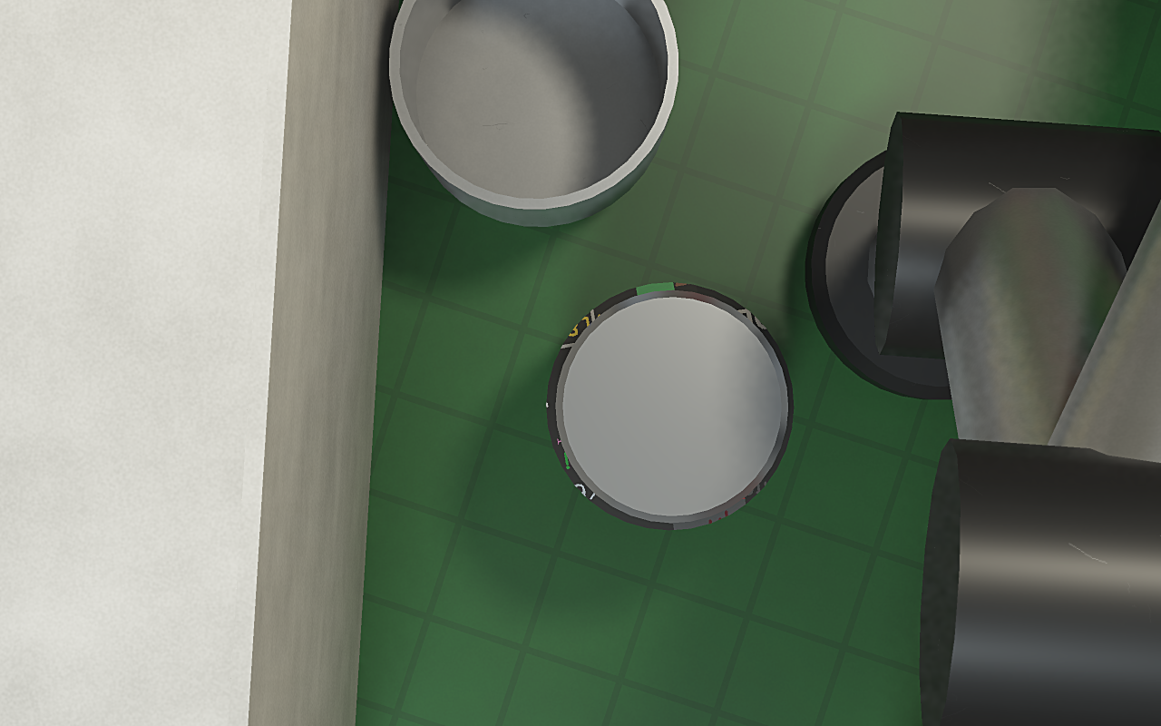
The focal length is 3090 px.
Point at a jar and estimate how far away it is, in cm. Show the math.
Position in the image: (669, 406)
Edges: (582, 318), (757, 493)
Apparent size = √((757 − 582)² + (493 − 318)²) = 247 px
Actual size ≈ 7.0 cm
Distance = focal length × actual size ÷ apparent size = 3090 × 7.0 ÷ 247 = 87.6 cm
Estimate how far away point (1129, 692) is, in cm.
58.2
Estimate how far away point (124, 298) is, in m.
0.63
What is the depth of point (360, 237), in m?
0.86
